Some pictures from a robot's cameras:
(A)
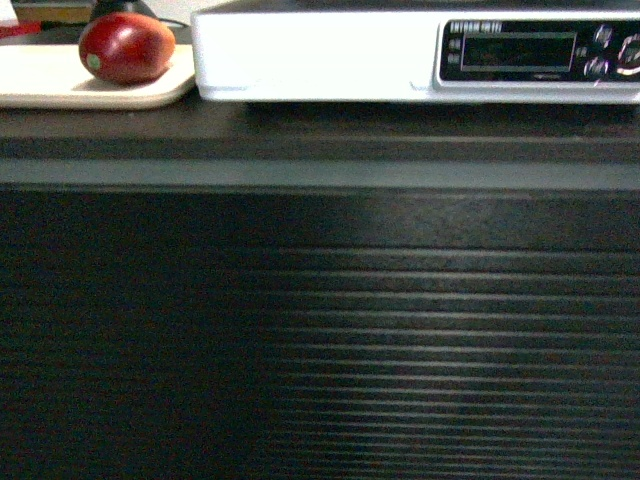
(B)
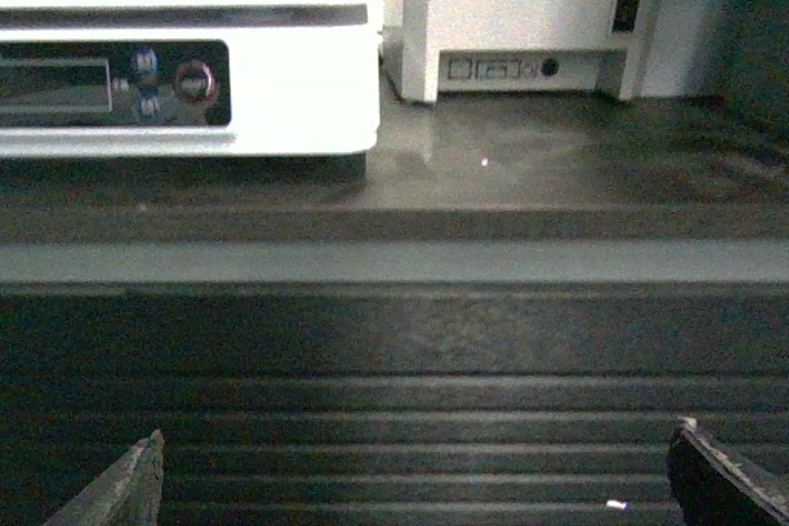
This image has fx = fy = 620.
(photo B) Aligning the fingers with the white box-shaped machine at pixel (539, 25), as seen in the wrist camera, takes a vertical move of 2.8 cm up.
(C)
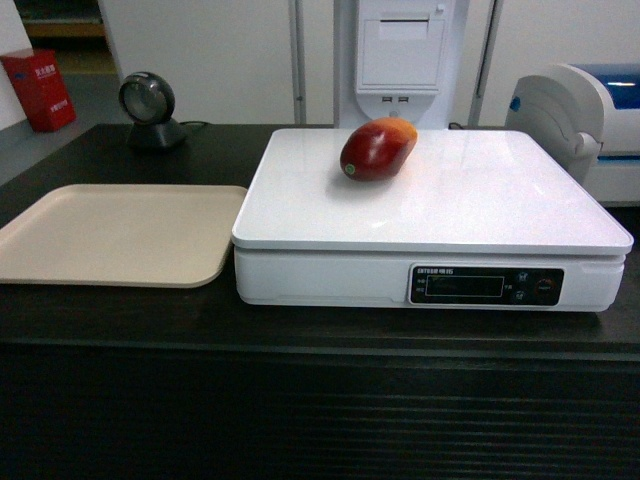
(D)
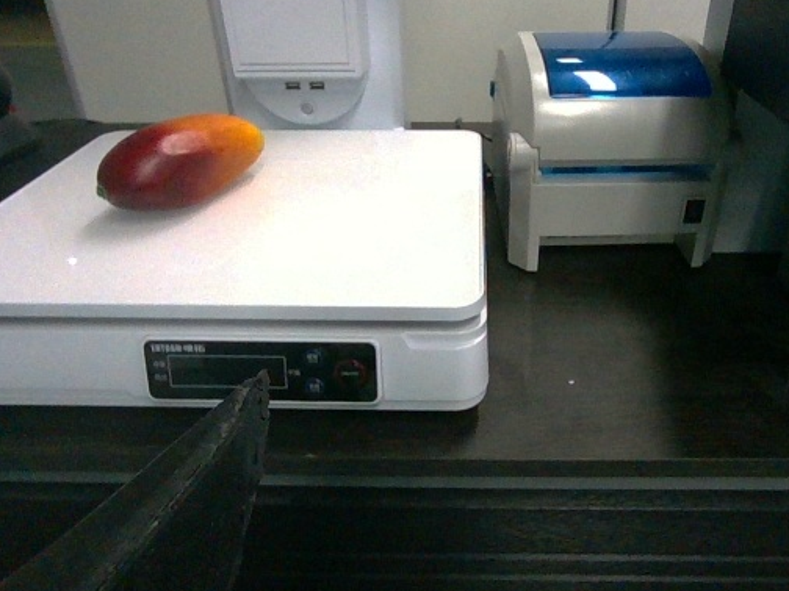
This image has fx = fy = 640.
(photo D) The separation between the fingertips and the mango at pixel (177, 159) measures 37.6 cm.
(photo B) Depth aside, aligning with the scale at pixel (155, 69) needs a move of 9.4 cm to the left and 2.7 cm up.
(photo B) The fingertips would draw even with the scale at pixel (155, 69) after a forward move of 20.3 cm.
